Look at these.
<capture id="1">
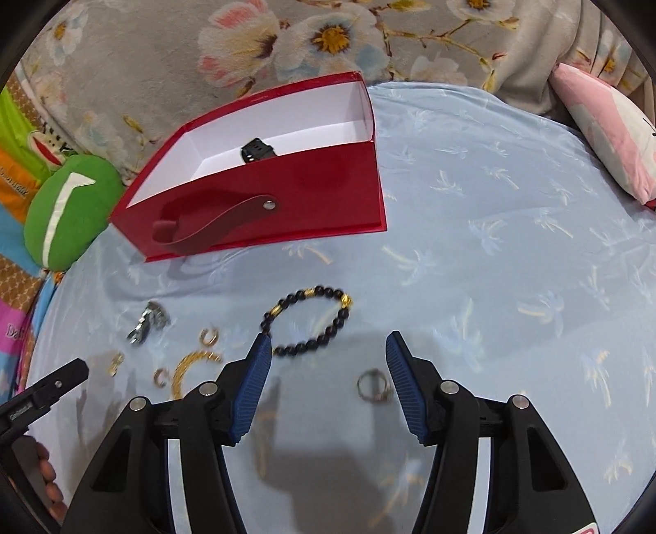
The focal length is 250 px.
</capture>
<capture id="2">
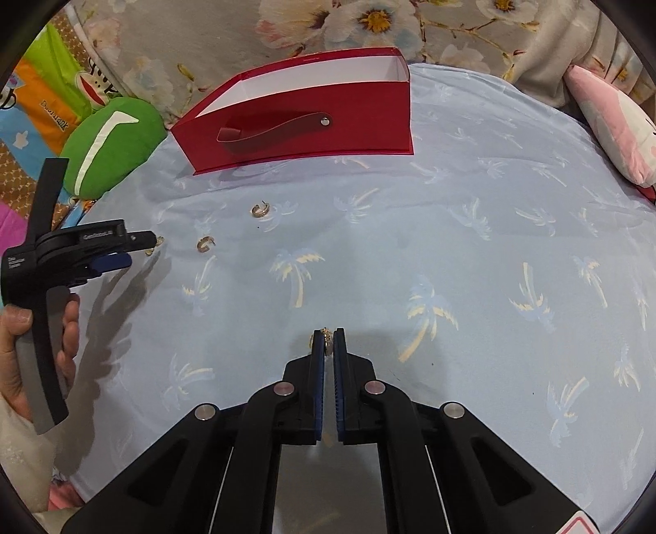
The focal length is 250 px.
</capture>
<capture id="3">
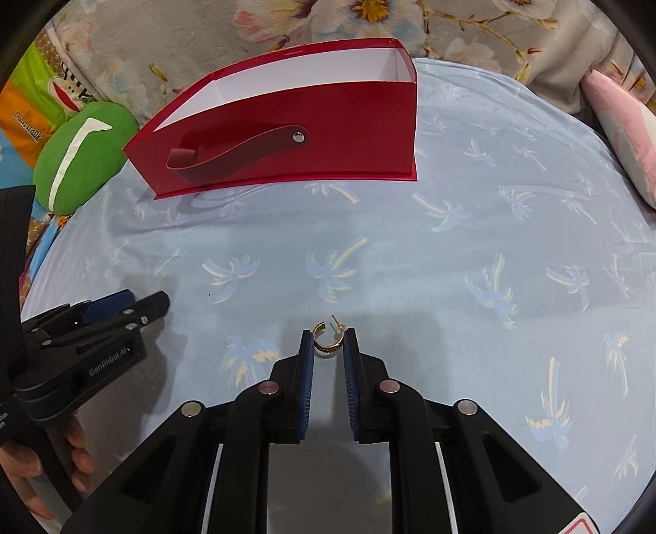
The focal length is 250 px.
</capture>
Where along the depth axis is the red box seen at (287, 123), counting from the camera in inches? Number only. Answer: 7.0
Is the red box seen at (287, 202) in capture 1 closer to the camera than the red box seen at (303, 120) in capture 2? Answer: Yes
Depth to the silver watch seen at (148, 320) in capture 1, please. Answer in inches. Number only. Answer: 8.6
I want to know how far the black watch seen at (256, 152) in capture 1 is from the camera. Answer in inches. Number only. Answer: 11.2
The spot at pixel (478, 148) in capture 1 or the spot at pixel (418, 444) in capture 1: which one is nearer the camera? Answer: spot at pixel (418, 444) in capture 1
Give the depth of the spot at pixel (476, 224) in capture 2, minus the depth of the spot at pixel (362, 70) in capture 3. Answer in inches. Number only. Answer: -4.4
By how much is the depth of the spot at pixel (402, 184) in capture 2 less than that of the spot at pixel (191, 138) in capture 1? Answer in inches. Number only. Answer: 5.6
